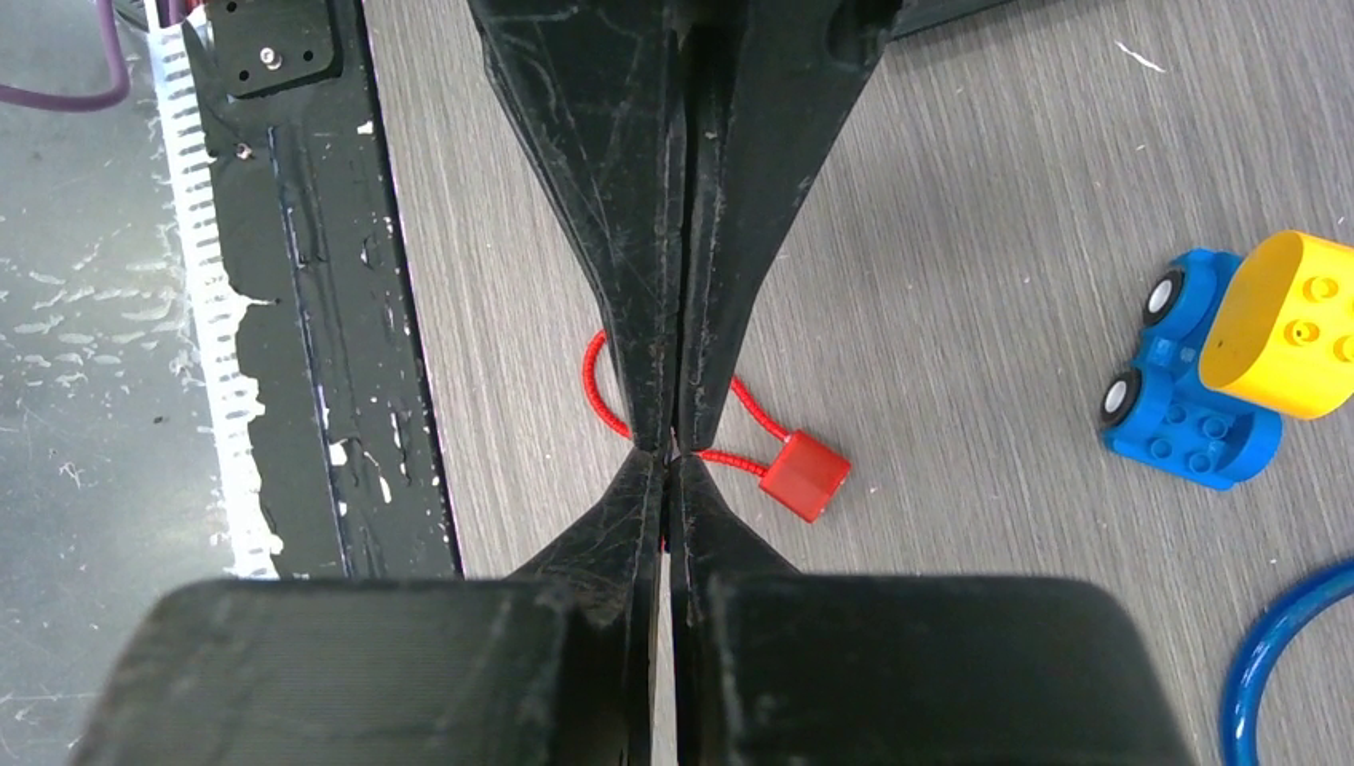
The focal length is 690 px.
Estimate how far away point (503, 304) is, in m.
0.361
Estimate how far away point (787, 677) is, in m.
0.031
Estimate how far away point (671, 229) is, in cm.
8.9
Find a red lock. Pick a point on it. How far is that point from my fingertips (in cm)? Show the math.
Where the fingertips would meet: at (666, 463), depth: about 14.9 cm
Red lock: at (805, 474), depth: about 31.8 cm
Ahead = object depth - fingertip depth = 31.8 - 14.9 = 16.9 cm
Right of the fingertips: about 6.0 cm
Down from the fingertips: about 2.4 cm
Distance = sqrt(ahead^2 + right^2 + down^2) = sqrt(16.9^2 + 6.0^2 + 2.4^2) = 18.1 cm
